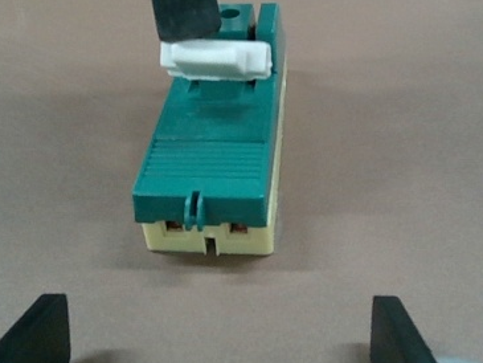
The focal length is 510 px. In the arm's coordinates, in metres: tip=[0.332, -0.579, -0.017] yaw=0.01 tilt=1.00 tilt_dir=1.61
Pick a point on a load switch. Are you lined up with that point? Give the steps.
Load switch: pixel (209, 159)
Going straight down, the gripper lands at: (219, 325)
Gap right in the image ~ -0.002 m
Gap up in the image ~ 0.040 m
Image right, in the arm's axes = (cos(yaw), sin(yaw)) = (cos(0.01), sin(0.01)) = (1.000, 0.010)
Image up, in the arm's axes = (-sin(yaw), cos(yaw)) = (-0.010, 1.000)
Move = gap right * image right + gap up * image up = -0.002 * (1.000, 0.010) + 0.040 * (-0.010, 1.000) = (-0.002, 0.040) m
New position = tip + move = (0.332, -0.579) + (-0.002, 0.040) = (0.330, -0.539) m
Length of the move = sqrt((-0.002)**2 + 0.040**2) = 0.040 m
Lined up (within 0.02 m)? 0.040 >= 0.02, so no
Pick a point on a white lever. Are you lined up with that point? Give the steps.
White lever: pixel (215, 54)
Going straight down, the gripper lands at: (219, 325)
Gap right in the image ~ 0.002 m
Gap up in the image ~ 0.067 m
Image right, in the arm's axes = (cos(yaw), sin(yaw)) = (cos(0.01), sin(0.01)) = (1.000, 0.010)
Image up, in the arm's axes = (-sin(yaw), cos(yaw)) = (-0.010, 1.000)
Move = gap right * image right + gap up * image up = 0.002 * (1.000, 0.010) + 0.067 * (-0.010, 1.000) = (0.001, 0.067) m
New position = tip + move = (0.332, -0.579) + (0.001, 0.067) = (0.333, -0.512) m
Length of the move = sqrt(0.001**2 + 0.067**2) = 0.067 m
Lined up (within 0.02 m)? 0.067 >= 0.02, so no
